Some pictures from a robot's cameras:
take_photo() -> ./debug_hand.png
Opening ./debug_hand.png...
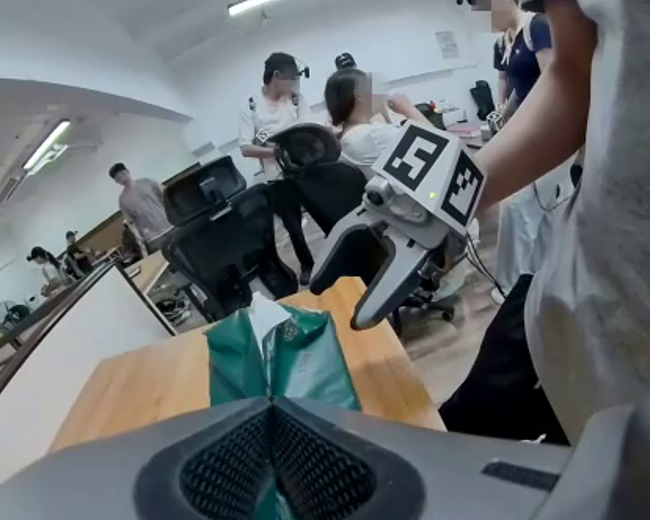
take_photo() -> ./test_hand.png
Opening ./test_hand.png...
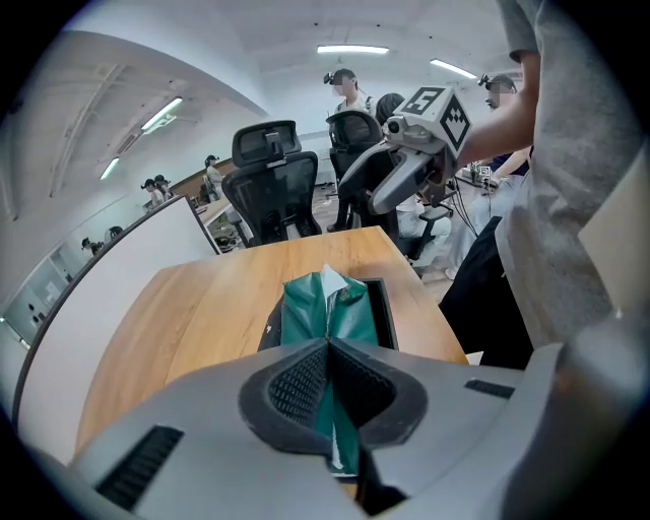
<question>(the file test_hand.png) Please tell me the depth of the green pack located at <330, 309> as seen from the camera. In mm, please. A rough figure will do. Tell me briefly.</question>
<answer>About 127 mm from the camera.</answer>
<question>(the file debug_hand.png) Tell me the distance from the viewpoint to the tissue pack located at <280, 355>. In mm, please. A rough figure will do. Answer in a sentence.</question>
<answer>That's 125 mm.</answer>
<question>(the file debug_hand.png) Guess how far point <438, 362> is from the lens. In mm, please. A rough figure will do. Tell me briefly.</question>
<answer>Roughly 1145 mm.</answer>
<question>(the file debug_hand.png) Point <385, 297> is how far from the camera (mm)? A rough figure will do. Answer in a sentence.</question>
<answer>Its depth is about 217 mm.</answer>
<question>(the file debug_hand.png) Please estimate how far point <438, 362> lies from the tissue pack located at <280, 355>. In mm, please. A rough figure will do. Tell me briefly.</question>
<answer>Close to 1277 mm.</answer>
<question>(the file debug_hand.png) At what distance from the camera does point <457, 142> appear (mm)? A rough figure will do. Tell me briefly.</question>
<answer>Maybe 176 mm.</answer>
